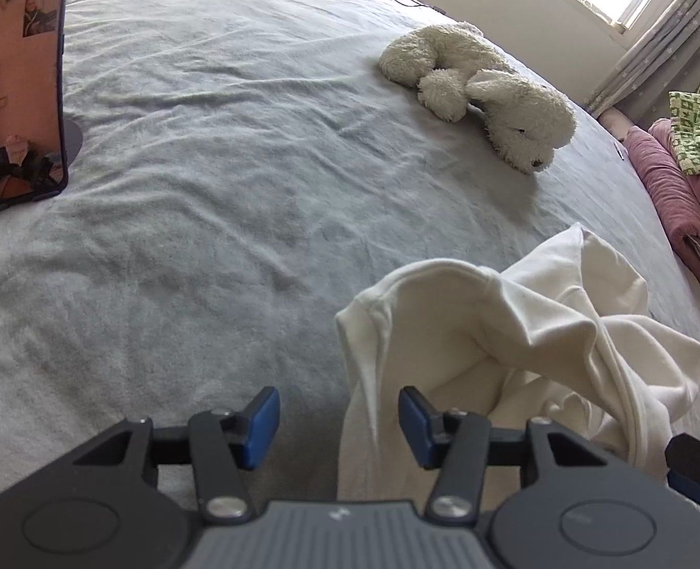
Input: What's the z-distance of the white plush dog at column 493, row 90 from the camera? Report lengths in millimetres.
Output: 388 millimetres.
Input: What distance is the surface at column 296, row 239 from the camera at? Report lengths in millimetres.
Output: 227 millimetres.
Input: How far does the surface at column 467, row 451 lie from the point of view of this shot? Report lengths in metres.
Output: 0.077 metres.
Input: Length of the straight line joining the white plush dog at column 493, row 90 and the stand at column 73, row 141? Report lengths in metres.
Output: 0.423 metres.
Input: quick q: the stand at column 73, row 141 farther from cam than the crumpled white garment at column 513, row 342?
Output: Yes.
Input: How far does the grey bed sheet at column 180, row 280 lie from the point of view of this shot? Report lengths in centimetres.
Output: 18.2 centimetres.
